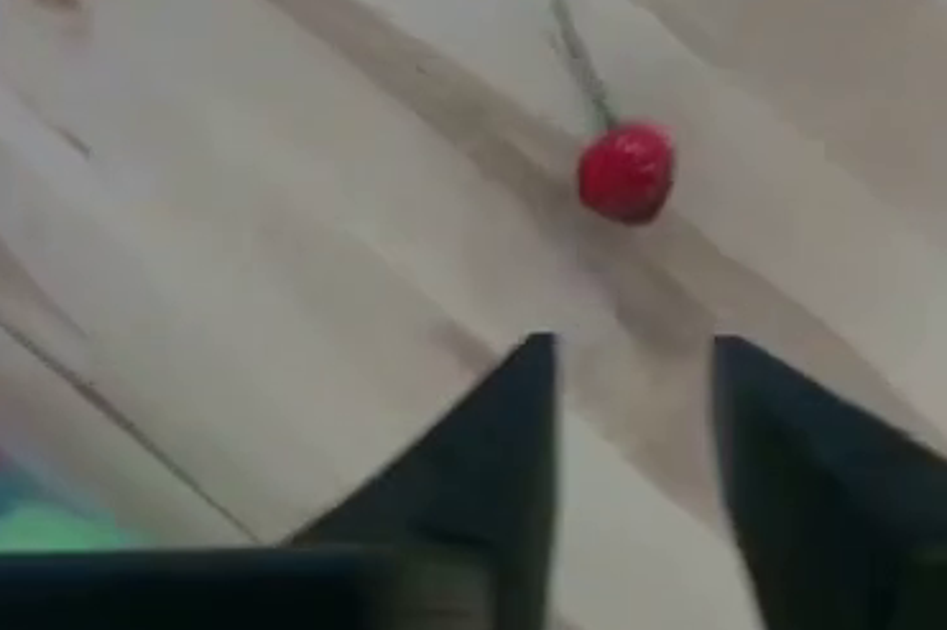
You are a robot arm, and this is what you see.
Would swinging the camera right bring the red cherry near (626, 164) closer to the middle of the image? yes
If a pan meant to centre the red cherry near (626, 164) went the right way but far too far, which edge of the view would the red cherry near (626, 164) drift toward, right or left? left
